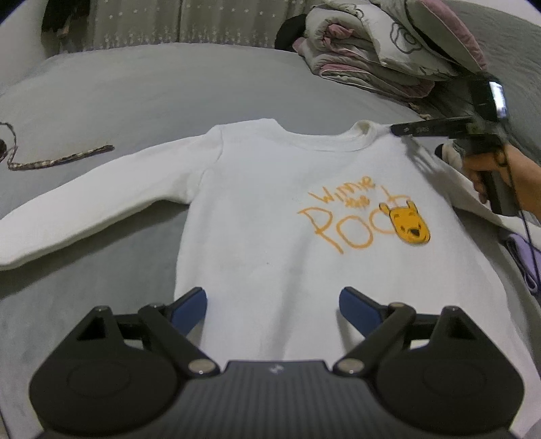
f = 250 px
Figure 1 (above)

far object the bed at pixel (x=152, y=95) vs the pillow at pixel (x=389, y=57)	pillow
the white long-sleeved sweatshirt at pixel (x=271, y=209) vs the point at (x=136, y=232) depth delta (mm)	36
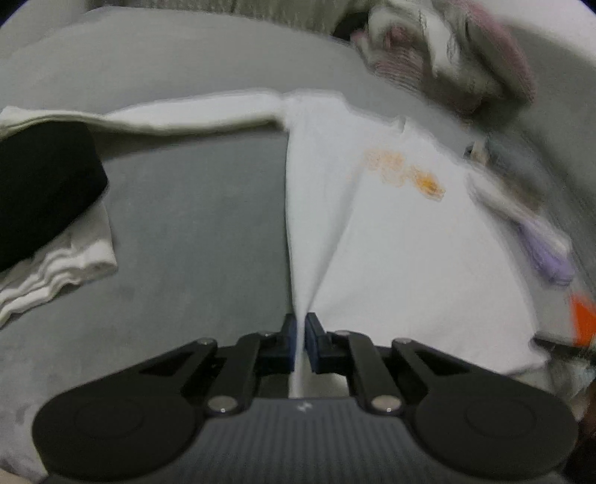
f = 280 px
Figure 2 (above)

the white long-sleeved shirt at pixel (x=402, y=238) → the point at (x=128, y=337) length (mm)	251
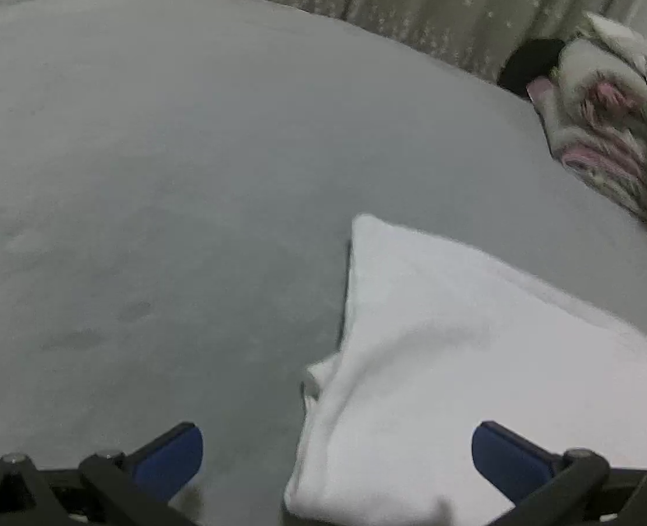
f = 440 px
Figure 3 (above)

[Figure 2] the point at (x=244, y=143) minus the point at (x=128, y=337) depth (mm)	145
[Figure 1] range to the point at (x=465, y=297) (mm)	190
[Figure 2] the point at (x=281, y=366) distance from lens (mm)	93
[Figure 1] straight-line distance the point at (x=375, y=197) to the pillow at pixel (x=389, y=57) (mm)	664
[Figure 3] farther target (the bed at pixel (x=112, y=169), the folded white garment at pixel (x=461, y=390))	bed
